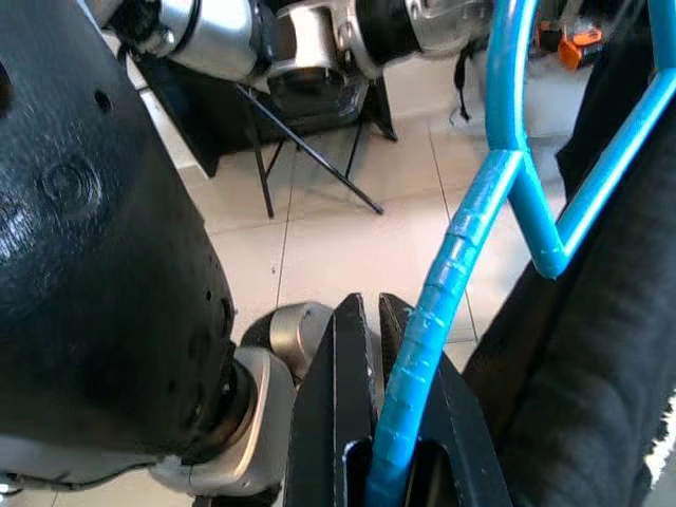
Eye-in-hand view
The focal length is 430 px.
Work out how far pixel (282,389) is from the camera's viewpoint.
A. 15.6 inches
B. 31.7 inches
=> A. 15.6 inches
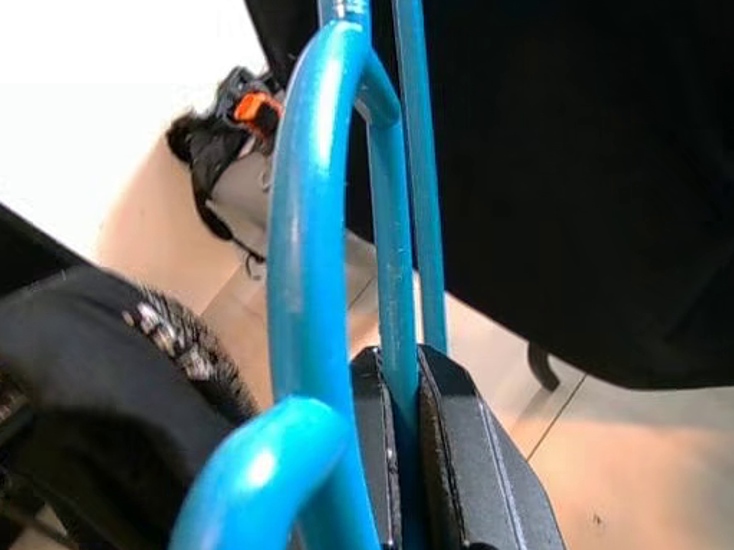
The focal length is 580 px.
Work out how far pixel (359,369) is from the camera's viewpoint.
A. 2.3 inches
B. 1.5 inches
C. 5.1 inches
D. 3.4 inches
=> D. 3.4 inches
